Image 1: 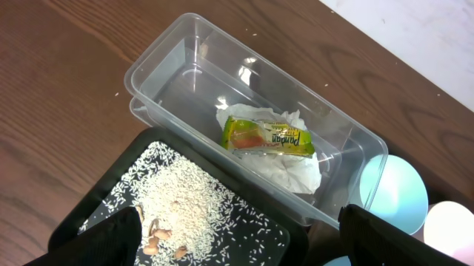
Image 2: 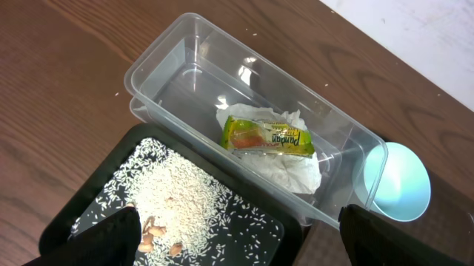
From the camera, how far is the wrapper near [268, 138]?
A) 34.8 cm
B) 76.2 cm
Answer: A
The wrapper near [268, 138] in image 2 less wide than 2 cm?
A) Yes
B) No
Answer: B
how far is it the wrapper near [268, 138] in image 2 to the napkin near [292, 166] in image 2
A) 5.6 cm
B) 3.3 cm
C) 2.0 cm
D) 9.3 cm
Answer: A
